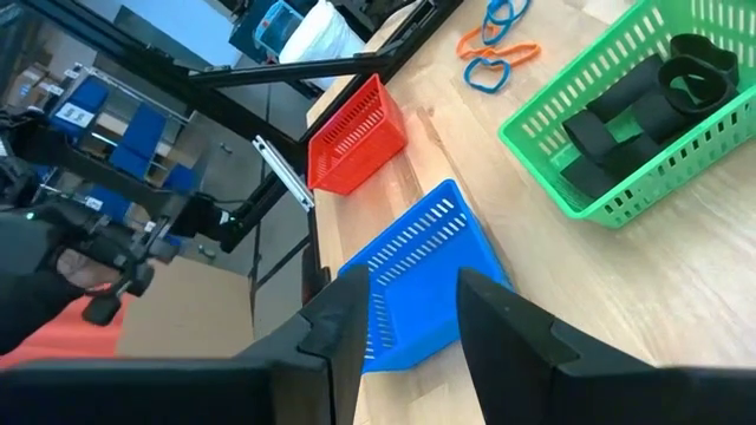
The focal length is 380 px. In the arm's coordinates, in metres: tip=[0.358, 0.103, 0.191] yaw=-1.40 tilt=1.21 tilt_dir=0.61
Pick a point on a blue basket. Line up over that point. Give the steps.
Blue basket: pixel (434, 242)
Spot straight below the gripper: (661, 389)
Gap right in the picture ≈ -0.131 m
Gap up in the picture ≈ 0.151 m
Picture right, in the arm's axes = (cos(yaw), sin(yaw)) = (cos(-1.40), sin(-1.40)) = (0.170, -0.985)
Picture up, in the arm's axes = (-sin(yaw), cos(yaw)) = (0.985, 0.170)
Move = gap right × picture right + gap up × picture up = -0.131 × (0.170, -0.985) + 0.151 × (0.985, 0.170) = (0.126, 0.155) m
Target = tip + move = (0.358, 0.103) + (0.126, 0.155) = (0.484, 0.258) m
Distance to move = √(0.126² + 0.155²) = 0.200 m
Already lined up (within 0.02 m)? 0.200 ≥ 0.02, so no
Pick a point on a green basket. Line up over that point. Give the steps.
Green basket: pixel (657, 19)
Spot straight below the gripper: (661, 389)
Gap right in the picture ≈ 0.100 m
Gap up in the picture ≈ 0.221 m
Picture right, in the arm's axes = (cos(yaw), sin(yaw)) = (cos(-1.40), sin(-1.40)) = (0.170, -0.985)
Picture up, in the arm's axes = (-sin(yaw), cos(yaw)) = (0.985, 0.170)
Move = gap right × picture right + gap up × picture up = 0.100 × (0.170, -0.985) + 0.221 × (0.985, 0.170) = (0.235, -0.061) m
Target = tip + move = (0.358, 0.103) + (0.235, -0.061) = (0.593, 0.042) m
Distance to move = √(0.235² + (-0.061)²) = 0.243 m
Already lined up (within 0.02 m)? 0.243 ≥ 0.02, so no
